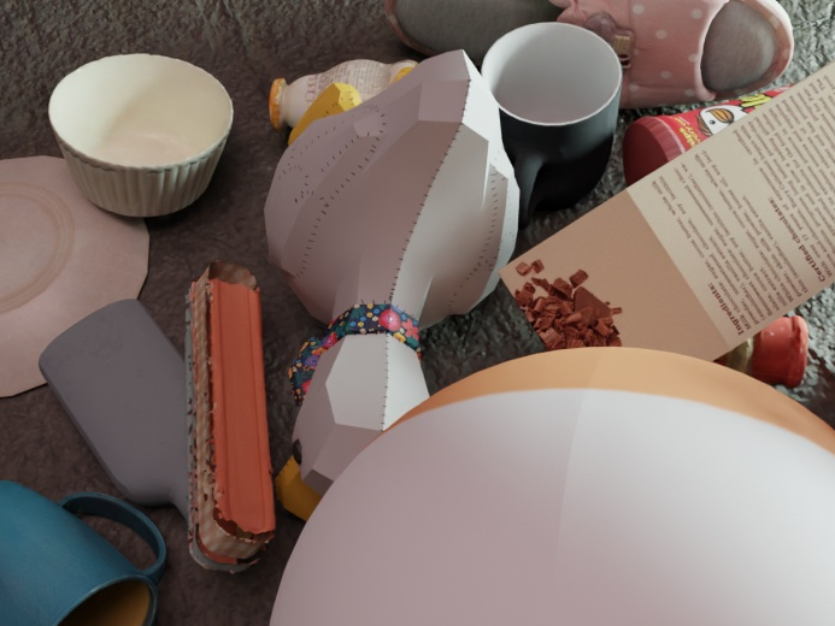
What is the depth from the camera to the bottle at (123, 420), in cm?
62.9
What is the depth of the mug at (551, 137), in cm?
69.1
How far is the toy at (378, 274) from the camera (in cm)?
60.7
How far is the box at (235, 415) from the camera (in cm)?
59.9
